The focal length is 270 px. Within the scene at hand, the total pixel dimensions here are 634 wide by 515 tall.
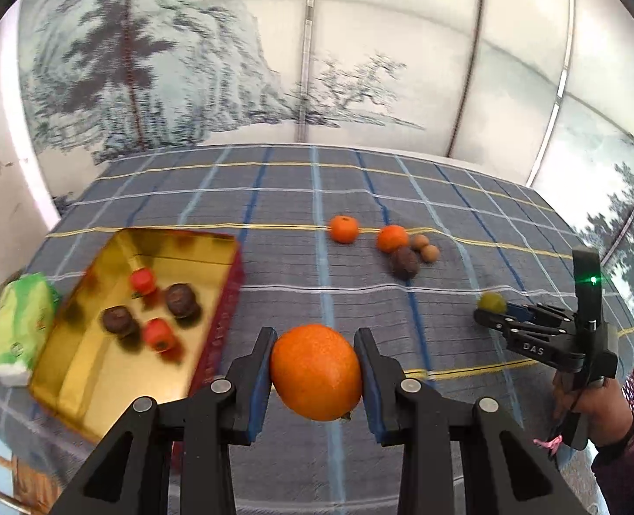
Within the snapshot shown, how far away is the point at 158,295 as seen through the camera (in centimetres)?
27.0

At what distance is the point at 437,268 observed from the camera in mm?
338

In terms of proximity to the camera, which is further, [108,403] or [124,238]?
[124,238]

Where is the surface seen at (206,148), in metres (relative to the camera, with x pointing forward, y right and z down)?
(0.597, -0.278, -0.277)

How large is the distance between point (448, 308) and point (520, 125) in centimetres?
92.6

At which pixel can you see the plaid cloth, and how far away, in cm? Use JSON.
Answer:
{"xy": [405, 319], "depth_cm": 26.7}

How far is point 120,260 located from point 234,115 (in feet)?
1.840

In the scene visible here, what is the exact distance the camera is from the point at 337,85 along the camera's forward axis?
0.650 meters

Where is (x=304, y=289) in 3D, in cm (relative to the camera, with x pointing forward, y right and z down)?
(29.6, -1.4, 3.6)

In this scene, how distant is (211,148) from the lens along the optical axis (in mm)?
596

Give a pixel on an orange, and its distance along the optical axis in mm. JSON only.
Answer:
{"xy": [315, 371], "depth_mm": 87}

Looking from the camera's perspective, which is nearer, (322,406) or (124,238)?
(322,406)

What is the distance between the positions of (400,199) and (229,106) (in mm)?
543

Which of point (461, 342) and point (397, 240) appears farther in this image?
point (397, 240)

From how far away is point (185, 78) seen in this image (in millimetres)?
547

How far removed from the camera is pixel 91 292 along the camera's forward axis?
0.228 m

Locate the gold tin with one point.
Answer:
[78, 371]

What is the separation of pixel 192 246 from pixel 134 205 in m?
0.231

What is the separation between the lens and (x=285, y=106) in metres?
0.681

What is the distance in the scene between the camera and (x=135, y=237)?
0.287 m
